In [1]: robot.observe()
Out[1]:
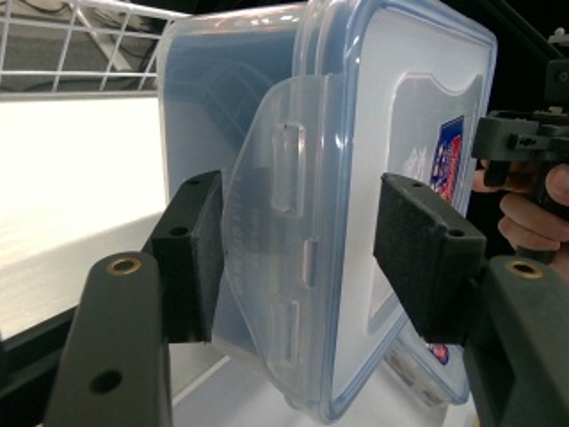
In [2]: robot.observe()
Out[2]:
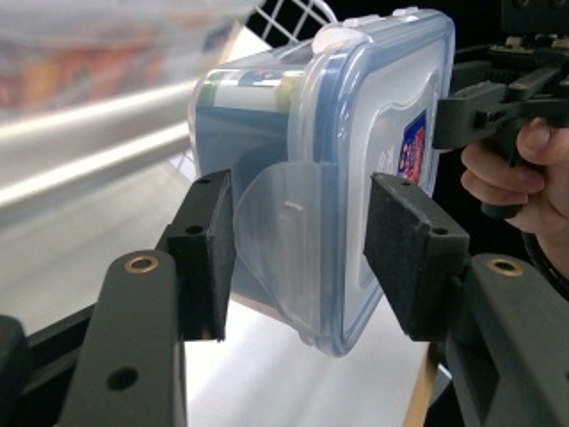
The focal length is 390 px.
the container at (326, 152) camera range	0.101 metres
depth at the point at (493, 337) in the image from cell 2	0.062 metres
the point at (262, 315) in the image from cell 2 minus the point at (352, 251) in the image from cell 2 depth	0.271 metres
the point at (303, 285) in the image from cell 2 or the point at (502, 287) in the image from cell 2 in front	the point at (502, 287) in the image from cell 2
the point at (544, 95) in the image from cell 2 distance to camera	0.187 metres
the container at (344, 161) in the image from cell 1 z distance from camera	0.101 metres
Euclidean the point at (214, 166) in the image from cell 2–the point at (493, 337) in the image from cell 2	0.098 metres
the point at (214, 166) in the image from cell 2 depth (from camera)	0.133 metres
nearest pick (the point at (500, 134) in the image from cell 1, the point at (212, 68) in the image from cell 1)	the point at (212, 68) in the image from cell 1
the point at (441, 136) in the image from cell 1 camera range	0.212 metres
